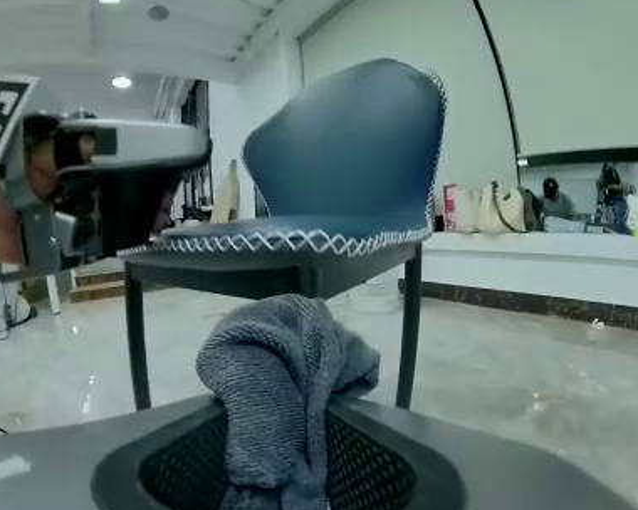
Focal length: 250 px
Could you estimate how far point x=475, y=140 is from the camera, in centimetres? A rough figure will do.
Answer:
From the viewpoint of this photo, point x=475, y=140 is 142 centimetres away.
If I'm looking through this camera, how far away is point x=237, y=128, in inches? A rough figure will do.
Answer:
In camera coordinates, point x=237, y=128 has a depth of 128 inches.
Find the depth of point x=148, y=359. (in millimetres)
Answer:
Looking through the camera, point x=148, y=359 is about 771 millimetres away.
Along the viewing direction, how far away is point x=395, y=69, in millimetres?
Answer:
The range from the camera to point x=395, y=69 is 440 millimetres.
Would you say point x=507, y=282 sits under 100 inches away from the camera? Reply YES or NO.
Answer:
YES
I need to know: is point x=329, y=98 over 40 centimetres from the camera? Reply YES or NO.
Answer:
YES
